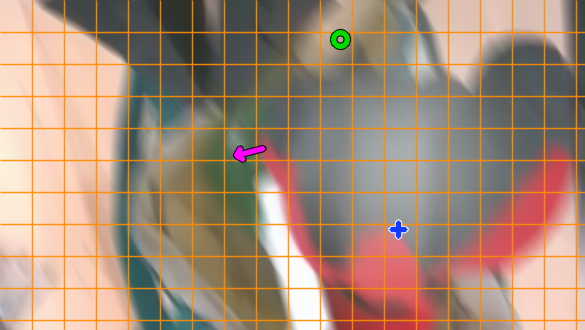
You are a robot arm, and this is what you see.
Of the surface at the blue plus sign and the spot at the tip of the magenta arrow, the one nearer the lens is the surface at the blue plus sign.
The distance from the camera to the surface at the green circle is 6.7 in.
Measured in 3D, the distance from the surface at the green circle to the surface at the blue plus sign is 3.3 in.
